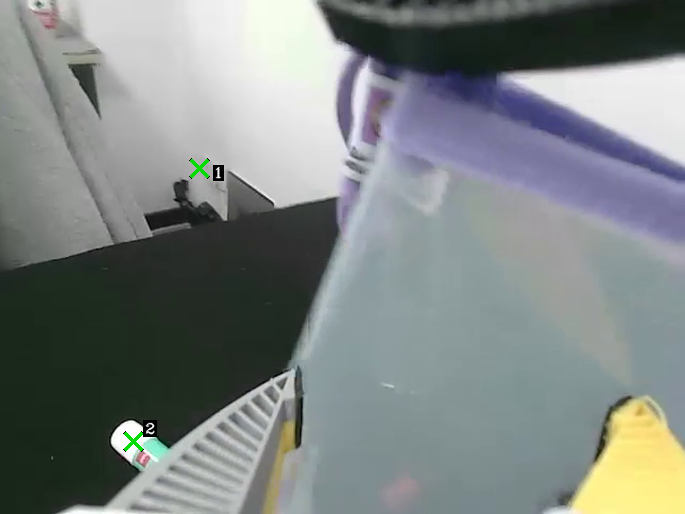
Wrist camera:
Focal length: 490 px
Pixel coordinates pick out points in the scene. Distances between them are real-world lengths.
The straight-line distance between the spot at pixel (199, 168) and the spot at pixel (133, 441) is 1732 mm.
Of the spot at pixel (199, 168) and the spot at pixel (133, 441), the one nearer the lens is the spot at pixel (133, 441).
